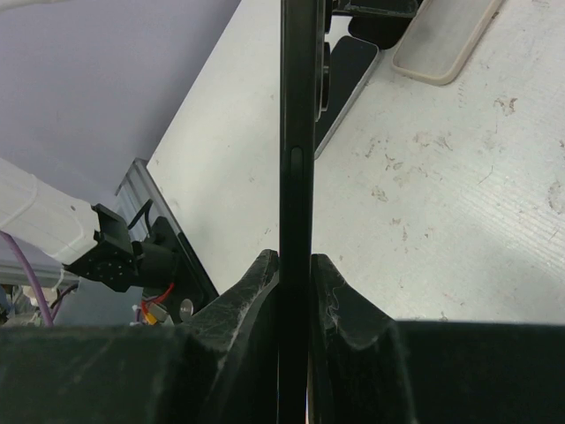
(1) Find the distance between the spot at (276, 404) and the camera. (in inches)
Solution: 4.3 in
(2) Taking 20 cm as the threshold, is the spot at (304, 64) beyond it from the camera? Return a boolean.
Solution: false
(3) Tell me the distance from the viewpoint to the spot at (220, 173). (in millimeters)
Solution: 570 mm
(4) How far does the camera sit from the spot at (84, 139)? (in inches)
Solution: 27.9 in
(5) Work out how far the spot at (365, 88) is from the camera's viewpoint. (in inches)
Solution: 16.6 in
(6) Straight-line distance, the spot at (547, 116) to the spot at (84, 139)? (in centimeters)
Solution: 70.7 cm
